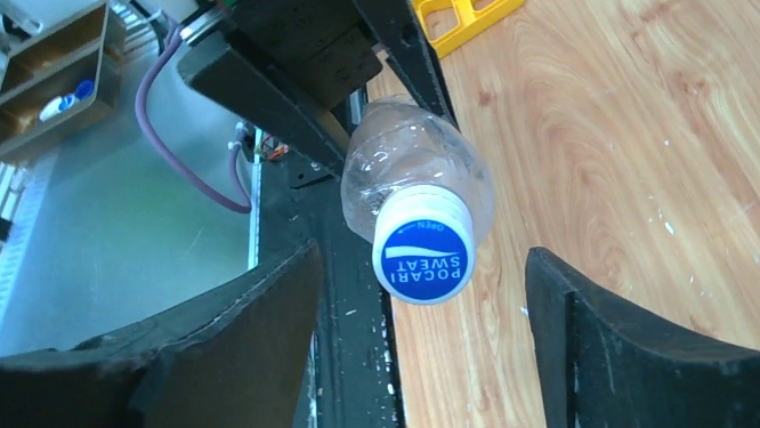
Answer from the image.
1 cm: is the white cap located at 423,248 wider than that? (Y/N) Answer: Y
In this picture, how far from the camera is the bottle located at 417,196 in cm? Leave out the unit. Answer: 14.3
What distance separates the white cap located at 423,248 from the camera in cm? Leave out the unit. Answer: 13.3
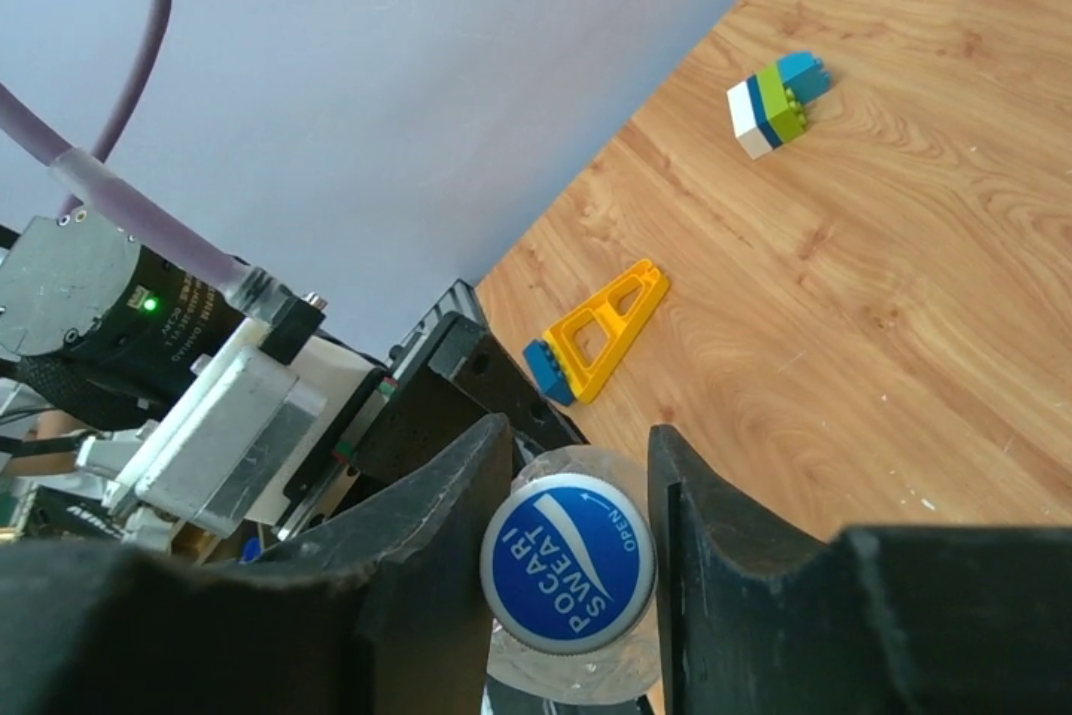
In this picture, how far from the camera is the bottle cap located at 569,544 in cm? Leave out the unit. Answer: 10.1
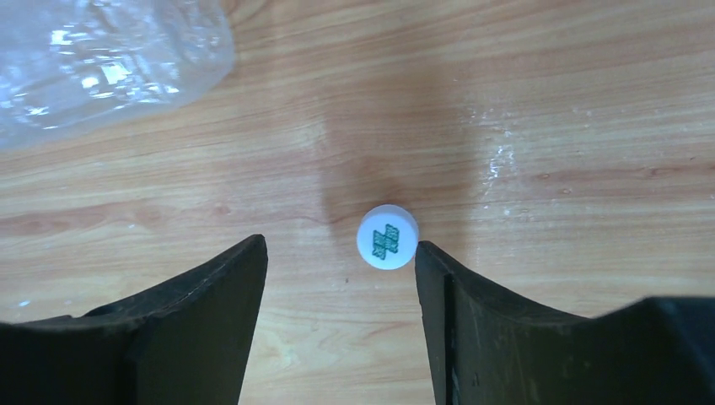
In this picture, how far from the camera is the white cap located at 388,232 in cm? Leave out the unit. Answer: 17.1
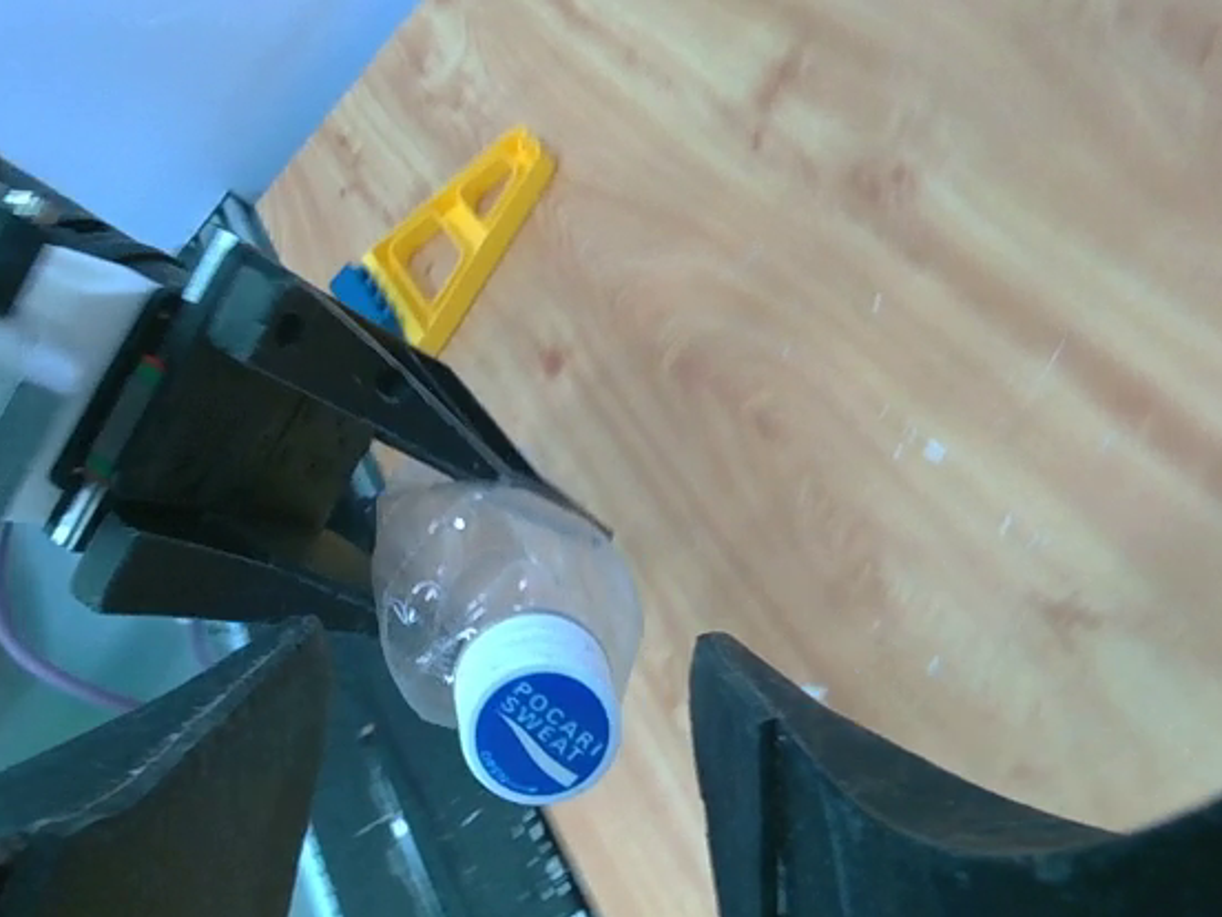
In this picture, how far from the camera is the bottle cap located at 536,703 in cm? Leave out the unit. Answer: 16.9
